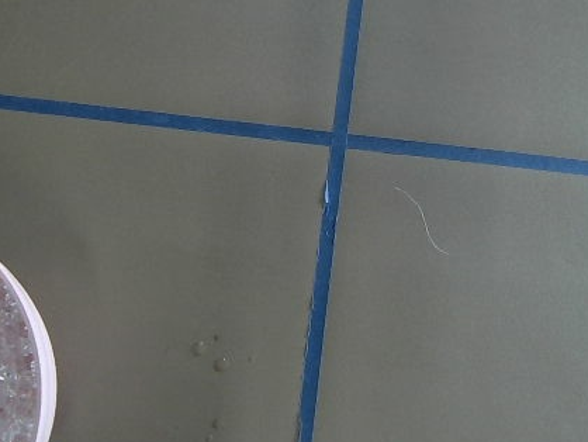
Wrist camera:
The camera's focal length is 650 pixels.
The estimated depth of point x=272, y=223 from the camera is 43 cm.
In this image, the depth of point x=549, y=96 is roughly 44 cm.
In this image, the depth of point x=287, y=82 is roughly 45 cm.
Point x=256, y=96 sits 44 cm from the camera.
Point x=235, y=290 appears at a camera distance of 42 cm.
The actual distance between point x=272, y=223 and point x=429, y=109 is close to 13 cm.
